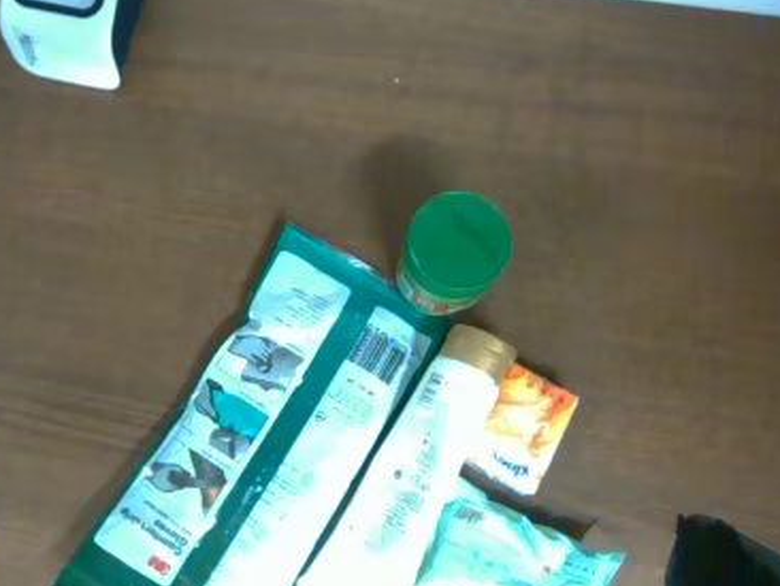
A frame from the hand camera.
> Give the distance from the end effector fingertips to the packet near [506, 563]. Reply in plain English.
The separation between the fingertips and the packet near [506, 563] measures 395 millimeters.
